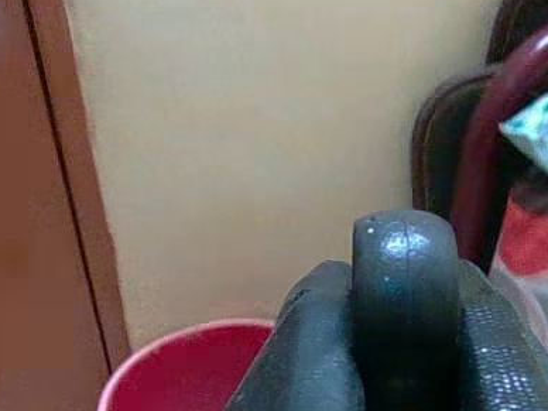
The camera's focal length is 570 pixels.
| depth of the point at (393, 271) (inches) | 2.7 |
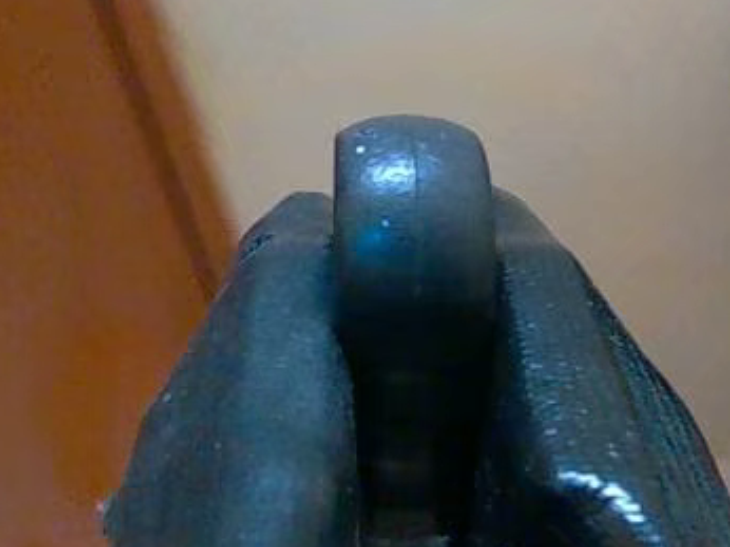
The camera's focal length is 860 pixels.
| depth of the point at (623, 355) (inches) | 2.7 |
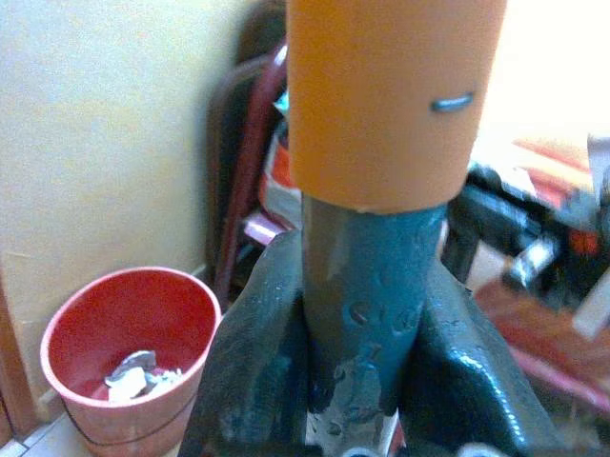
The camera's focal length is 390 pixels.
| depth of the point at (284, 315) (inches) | 2.5 |
